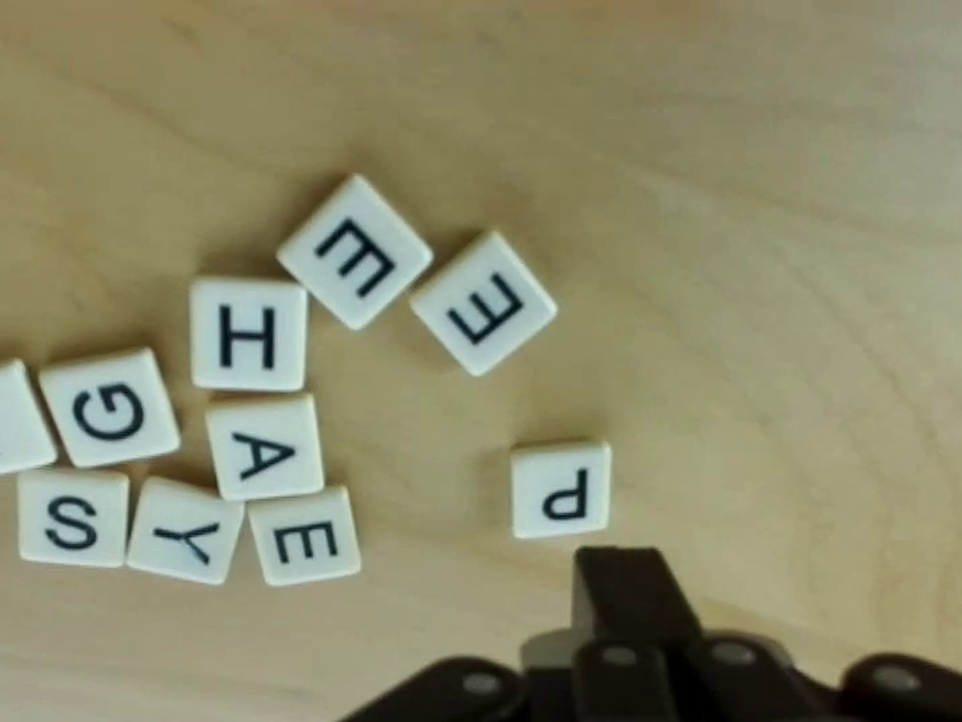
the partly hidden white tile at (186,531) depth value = 7 in
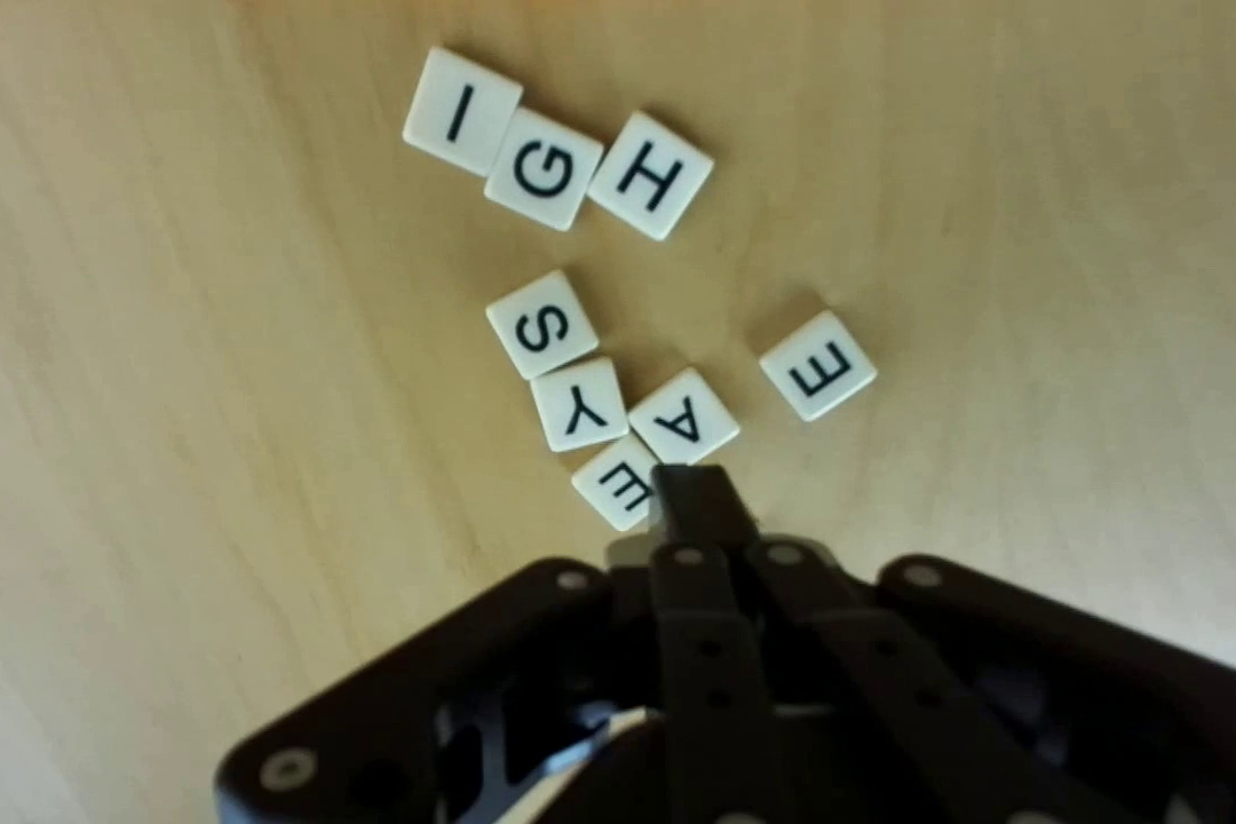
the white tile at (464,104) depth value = 6 in
